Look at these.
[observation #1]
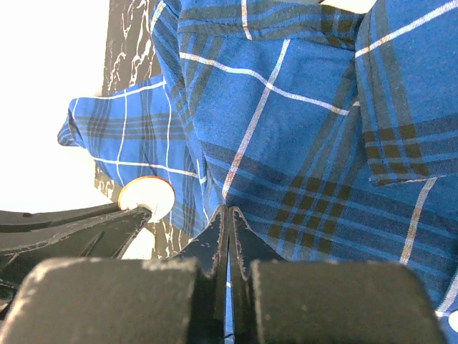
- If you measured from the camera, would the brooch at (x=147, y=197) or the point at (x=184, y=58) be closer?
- The point at (x=184, y=58)
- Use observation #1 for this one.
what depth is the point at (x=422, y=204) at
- About 14.2 cm
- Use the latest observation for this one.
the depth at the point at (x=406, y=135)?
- About 13.6 cm
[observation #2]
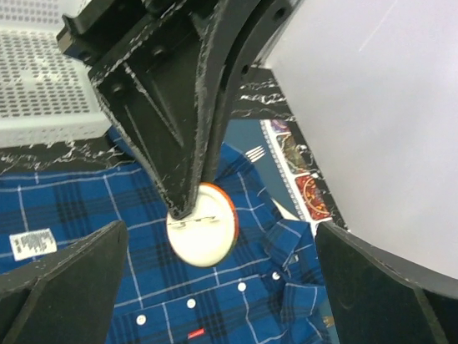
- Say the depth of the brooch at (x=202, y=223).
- About 16.5 cm
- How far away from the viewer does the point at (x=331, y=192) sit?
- About 78.1 cm
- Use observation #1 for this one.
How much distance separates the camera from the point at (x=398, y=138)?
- About 13.8 cm
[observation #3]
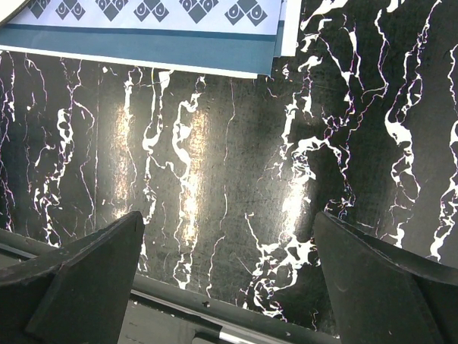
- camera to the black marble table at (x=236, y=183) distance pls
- About 32.9 cm
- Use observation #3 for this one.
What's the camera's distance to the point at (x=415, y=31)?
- About 25.4 cm
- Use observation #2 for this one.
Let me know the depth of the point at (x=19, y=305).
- About 6.9 cm
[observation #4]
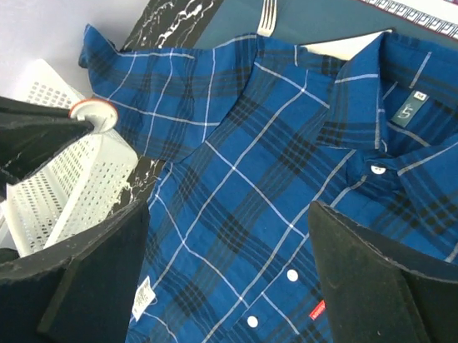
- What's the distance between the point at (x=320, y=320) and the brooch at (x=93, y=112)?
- About 30.4 cm
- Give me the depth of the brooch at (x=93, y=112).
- About 29.4 cm
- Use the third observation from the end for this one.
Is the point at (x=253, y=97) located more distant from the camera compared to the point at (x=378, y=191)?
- Yes
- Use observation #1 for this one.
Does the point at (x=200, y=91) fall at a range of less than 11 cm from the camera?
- No
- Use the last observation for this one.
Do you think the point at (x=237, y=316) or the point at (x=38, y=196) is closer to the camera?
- The point at (x=237, y=316)
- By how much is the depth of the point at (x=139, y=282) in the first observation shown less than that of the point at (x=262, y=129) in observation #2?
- 74.6 cm
